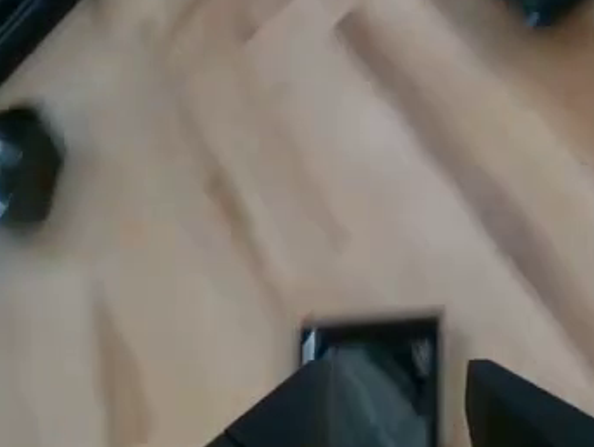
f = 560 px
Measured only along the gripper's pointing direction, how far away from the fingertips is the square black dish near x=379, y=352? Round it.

10 cm

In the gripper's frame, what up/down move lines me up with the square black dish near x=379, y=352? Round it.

5 cm down

